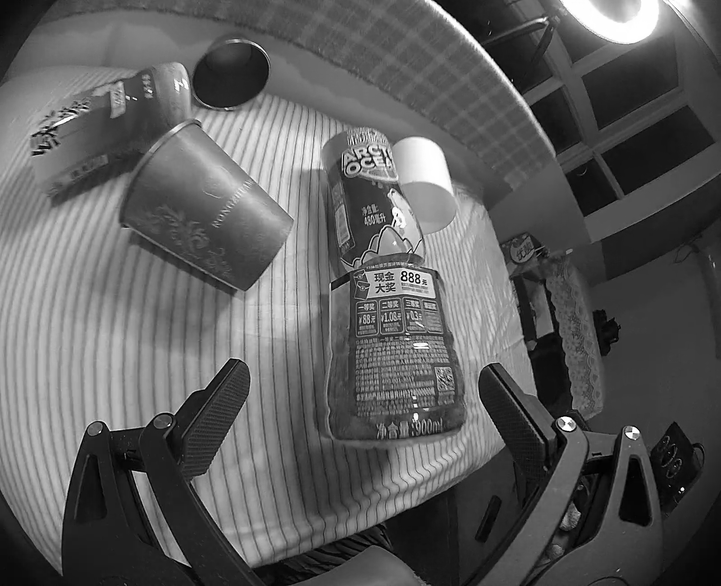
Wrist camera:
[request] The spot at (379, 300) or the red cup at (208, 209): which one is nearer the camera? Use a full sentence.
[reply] Of the spot at (379, 300) and the red cup at (208, 209), the one in front from the camera's view is the red cup at (208, 209).
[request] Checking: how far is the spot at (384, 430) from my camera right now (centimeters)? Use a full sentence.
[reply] The spot at (384, 430) lies at roughly 11 centimetres from the camera.
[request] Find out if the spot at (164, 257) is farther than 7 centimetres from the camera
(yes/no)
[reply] Yes.
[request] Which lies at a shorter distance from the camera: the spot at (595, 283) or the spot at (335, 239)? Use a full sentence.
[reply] Of the spot at (595, 283) and the spot at (335, 239), nearest the camera position is the spot at (335, 239).
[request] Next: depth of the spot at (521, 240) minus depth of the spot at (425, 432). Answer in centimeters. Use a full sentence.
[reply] Subtracting the depth of the spot at (425, 432) from that of the spot at (521, 240) gives 62 centimetres.
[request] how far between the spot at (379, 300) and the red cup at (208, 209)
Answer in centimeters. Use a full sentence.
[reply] From the spot at (379, 300) to the red cup at (208, 209) it is 10 centimetres.
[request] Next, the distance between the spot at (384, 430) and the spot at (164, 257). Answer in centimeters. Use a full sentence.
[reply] The actual distance between the spot at (384, 430) and the spot at (164, 257) is close to 15 centimetres.
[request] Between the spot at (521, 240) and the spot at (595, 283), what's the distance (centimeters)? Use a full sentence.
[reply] Measured in 3D, the distance from the spot at (521, 240) to the spot at (595, 283) is 162 centimetres.
